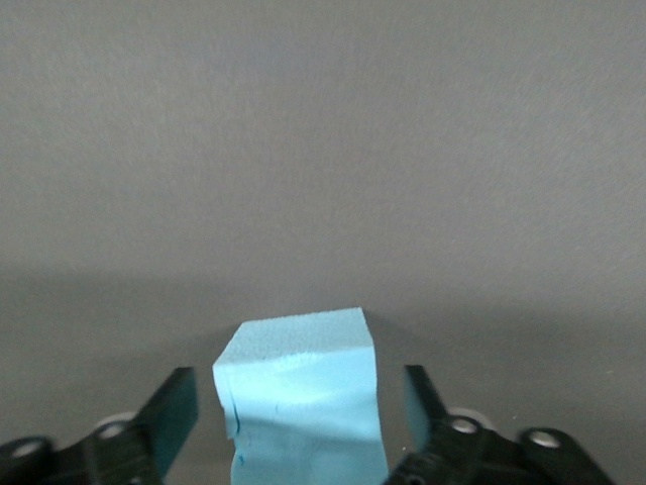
depth of the blue block seen at (295, 376)
Report lengths in cm. Write numbers in words. Fourteen centimetres.
how much do i slide the jaws over and up or down so they're lined up on the blue block seen at (295, 376)
Report lengths in cm. Write numbers in words. Zero centimetres to the left / two centimetres up.
